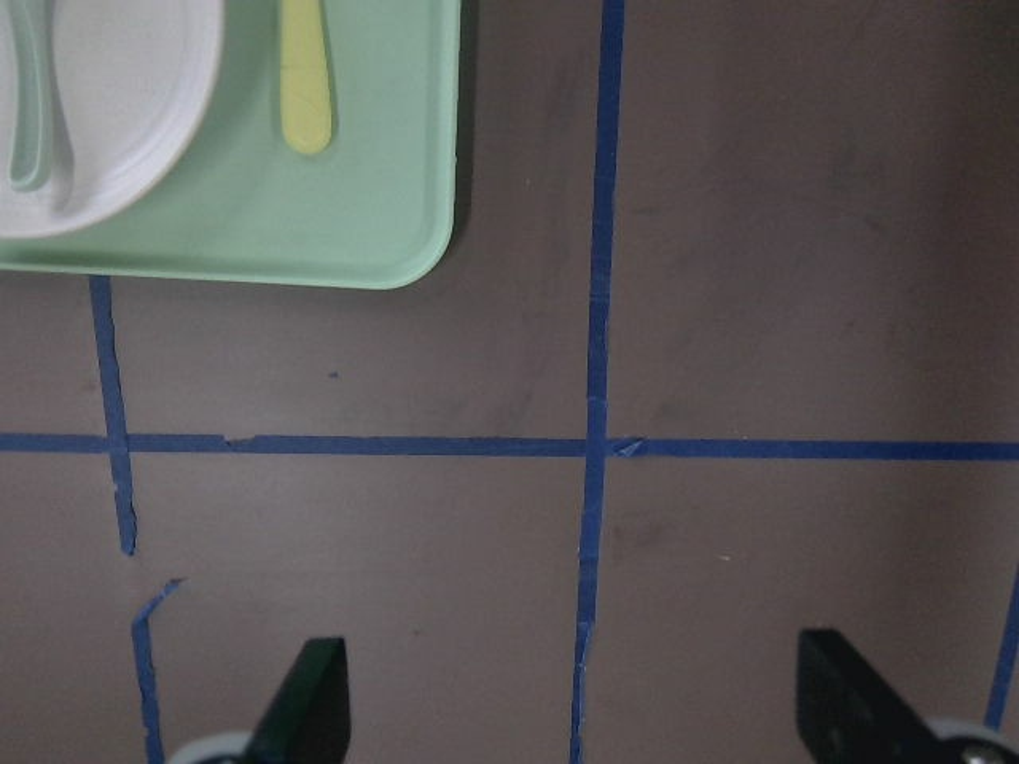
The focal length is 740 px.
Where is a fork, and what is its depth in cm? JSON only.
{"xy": [301, 81], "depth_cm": 33.4}
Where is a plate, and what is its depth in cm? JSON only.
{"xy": [112, 94], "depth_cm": 33.1}
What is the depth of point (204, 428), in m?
0.375
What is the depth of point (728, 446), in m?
0.379
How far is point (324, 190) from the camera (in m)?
0.344
